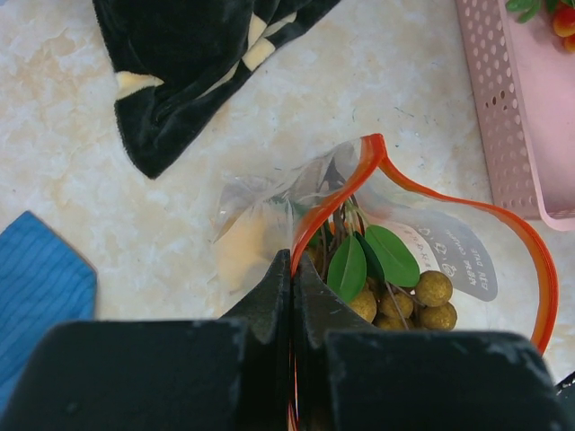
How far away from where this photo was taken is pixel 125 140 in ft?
1.182

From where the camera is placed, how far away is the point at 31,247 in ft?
1.227

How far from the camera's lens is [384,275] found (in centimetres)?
20.1

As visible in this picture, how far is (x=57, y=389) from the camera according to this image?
3.0cm

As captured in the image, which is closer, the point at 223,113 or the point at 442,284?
the point at 442,284

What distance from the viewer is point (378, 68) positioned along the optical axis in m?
0.389

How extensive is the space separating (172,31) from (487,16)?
0.298 metres

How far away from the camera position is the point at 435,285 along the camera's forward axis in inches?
8.09

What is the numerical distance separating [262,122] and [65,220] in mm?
242

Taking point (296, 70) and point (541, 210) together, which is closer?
point (541, 210)

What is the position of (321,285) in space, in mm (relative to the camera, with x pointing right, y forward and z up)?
(9, 108, -21)

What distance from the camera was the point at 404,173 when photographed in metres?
0.382

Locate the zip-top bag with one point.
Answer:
(256, 211)

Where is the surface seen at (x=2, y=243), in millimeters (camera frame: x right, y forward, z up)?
(-313, 375, -30)

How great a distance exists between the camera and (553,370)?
36.9cm

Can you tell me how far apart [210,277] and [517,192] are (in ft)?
1.041

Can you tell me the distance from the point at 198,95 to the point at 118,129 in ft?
0.327

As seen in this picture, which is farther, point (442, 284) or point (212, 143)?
point (212, 143)
